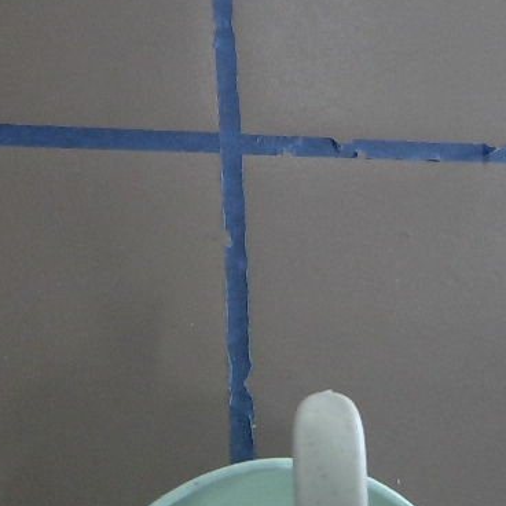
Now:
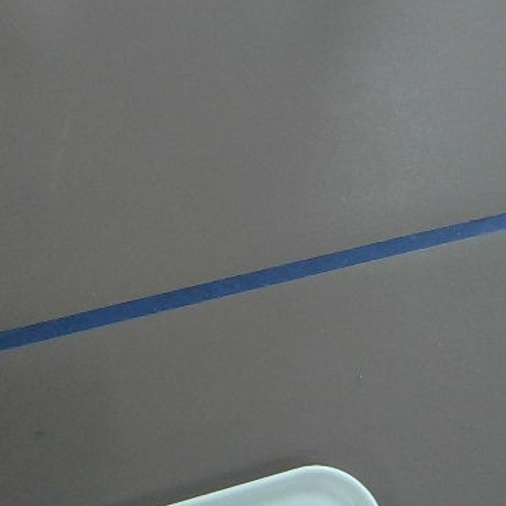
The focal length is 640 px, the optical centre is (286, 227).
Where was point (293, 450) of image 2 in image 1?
out of view
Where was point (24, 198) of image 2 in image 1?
out of view
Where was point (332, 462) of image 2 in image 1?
out of view
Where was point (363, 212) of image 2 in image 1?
out of view
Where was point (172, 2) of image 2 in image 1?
out of view
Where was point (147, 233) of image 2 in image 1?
out of view
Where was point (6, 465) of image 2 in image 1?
out of view
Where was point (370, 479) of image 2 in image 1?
out of view
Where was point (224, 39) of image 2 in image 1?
out of view
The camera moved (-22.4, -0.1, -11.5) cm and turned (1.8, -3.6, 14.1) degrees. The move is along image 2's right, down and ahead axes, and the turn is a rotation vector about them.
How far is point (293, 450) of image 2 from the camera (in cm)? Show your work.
Same point in image 1: out of view, so can't triangulate
Estimated depth ≈ 32.4 cm
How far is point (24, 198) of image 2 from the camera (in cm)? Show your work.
Same point in image 1: out of view, so can't triangulate
Estimated depth ≈ 35.8 cm
